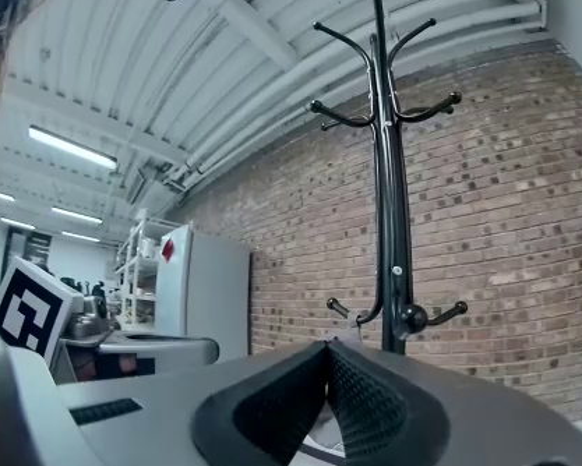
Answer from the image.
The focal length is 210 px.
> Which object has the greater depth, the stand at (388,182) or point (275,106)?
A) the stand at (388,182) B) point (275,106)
B)
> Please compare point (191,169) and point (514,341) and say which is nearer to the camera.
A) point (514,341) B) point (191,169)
A)
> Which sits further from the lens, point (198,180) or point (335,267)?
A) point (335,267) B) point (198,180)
B)
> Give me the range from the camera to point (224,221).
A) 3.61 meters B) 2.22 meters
B)
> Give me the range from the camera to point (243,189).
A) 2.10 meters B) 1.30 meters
A)
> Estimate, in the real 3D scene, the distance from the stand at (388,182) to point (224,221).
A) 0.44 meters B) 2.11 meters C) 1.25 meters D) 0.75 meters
B)
